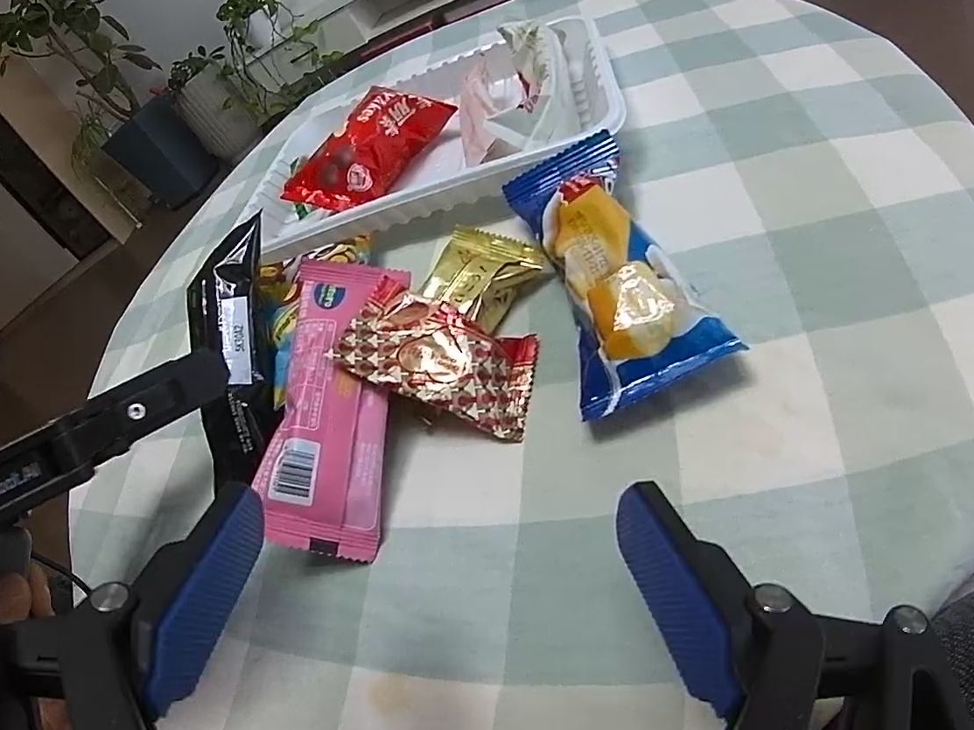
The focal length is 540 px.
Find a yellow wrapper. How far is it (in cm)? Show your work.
Position in the image: (480, 270)
Endpoints: (442, 250), (517, 293)
Size in the image = √((517 - 442)² + (293 - 250)²) = 86 px
Real size ≈ 3.8 cm
Depth = focal length × real size / size in the image = 540 × 3.8 / 86 = 23.9 cm
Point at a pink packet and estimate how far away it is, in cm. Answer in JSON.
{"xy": [320, 471], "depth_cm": 17.8}
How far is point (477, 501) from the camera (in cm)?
17.6
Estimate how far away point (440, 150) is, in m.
0.35
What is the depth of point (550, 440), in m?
0.18
